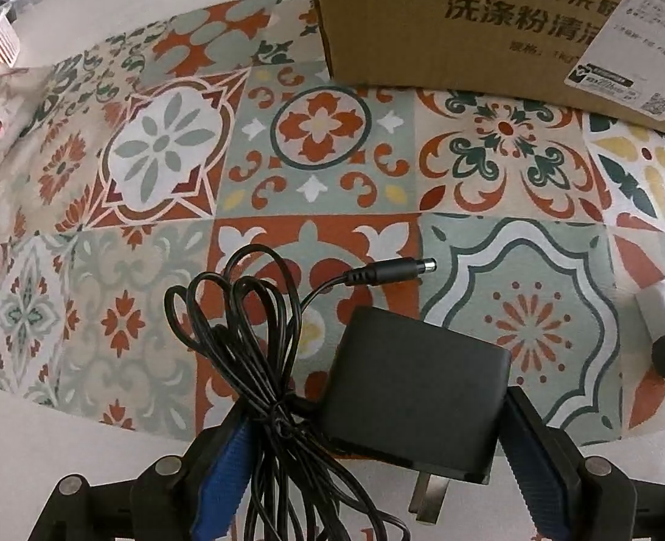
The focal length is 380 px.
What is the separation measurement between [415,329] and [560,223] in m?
0.097

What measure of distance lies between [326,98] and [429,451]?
6.67 inches

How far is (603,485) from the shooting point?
0.175 feet

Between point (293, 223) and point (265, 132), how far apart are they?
56 millimetres

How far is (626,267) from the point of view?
135 millimetres

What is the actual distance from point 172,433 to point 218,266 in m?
0.077

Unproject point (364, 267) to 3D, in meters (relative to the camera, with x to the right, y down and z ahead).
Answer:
(0.012, -0.001, 0.139)

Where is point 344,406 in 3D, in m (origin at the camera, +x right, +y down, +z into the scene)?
(0.003, 0.036, 0.095)

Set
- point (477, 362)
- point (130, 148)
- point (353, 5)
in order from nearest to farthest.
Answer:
1. point (477, 362)
2. point (353, 5)
3. point (130, 148)

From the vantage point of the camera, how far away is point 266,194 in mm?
169

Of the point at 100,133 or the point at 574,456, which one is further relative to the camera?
the point at 100,133

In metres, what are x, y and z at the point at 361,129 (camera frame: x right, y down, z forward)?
(0.013, -0.068, 0.173)

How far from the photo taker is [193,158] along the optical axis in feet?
0.600

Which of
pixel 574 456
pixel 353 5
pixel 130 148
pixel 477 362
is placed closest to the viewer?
pixel 574 456

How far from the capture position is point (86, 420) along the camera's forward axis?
0.497 feet

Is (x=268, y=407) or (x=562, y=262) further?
(x=562, y=262)

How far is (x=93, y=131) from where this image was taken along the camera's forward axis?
0.208 m

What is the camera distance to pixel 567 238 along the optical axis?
0.471 feet

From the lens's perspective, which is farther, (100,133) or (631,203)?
(100,133)

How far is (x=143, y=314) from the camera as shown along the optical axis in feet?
0.530

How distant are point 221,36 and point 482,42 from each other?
0.174m

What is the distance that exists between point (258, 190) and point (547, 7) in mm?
152

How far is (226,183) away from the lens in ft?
0.573
